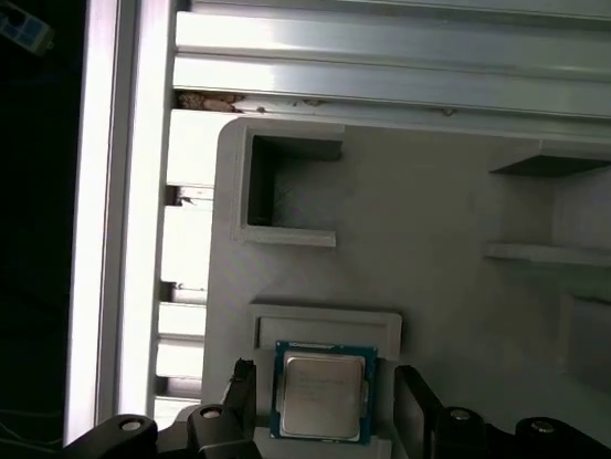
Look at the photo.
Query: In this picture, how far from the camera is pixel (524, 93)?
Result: 0.180 metres
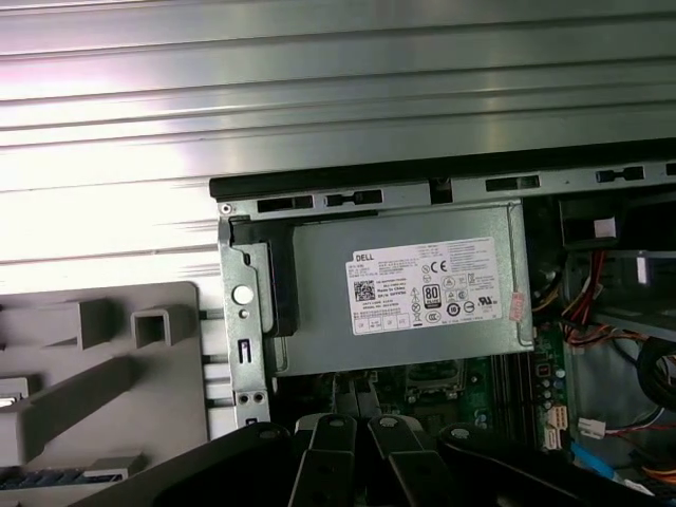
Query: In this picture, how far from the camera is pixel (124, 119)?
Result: 0.369 metres
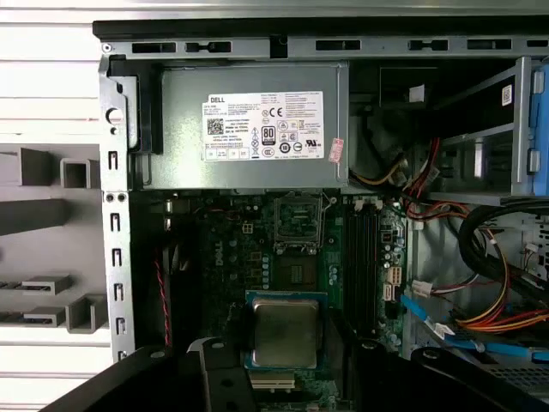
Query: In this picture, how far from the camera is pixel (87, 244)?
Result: 0.379 metres
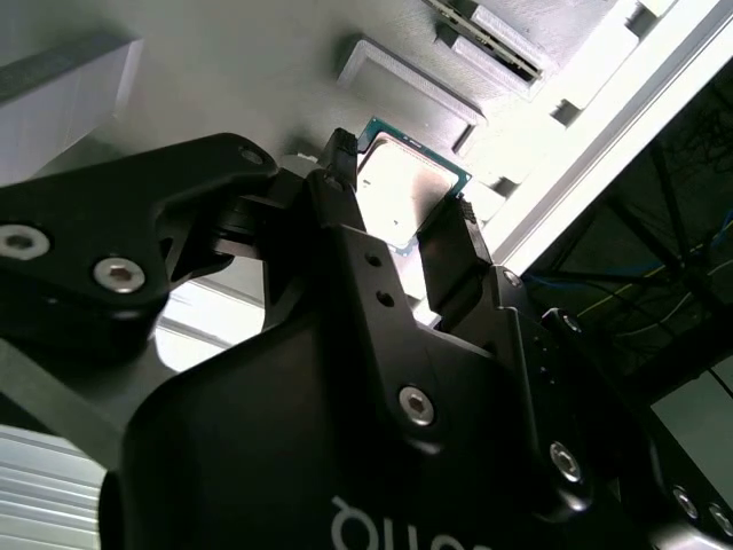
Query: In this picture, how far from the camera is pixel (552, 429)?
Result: 0.079 metres
